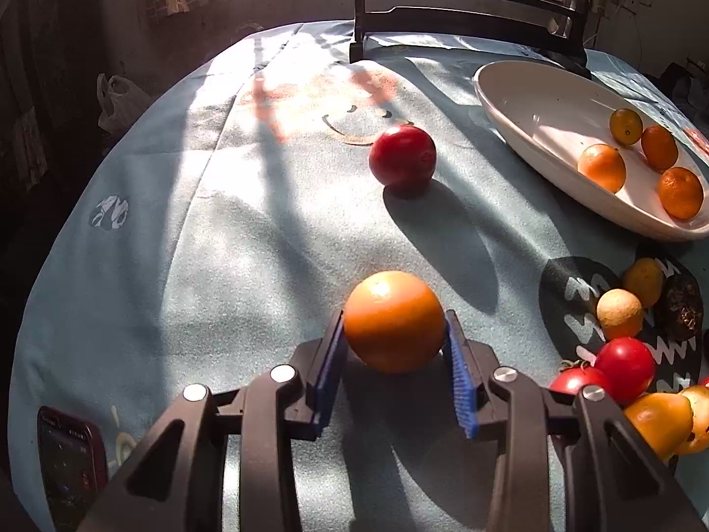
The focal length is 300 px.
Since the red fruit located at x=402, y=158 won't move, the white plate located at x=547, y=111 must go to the left in the image to meet it.
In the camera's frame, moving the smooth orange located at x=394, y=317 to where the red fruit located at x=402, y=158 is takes 0.5cm to the right, 7.1cm up and 6.5cm forward.
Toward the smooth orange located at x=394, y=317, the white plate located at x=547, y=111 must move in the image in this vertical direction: down.
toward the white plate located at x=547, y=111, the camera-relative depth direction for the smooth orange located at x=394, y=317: farther
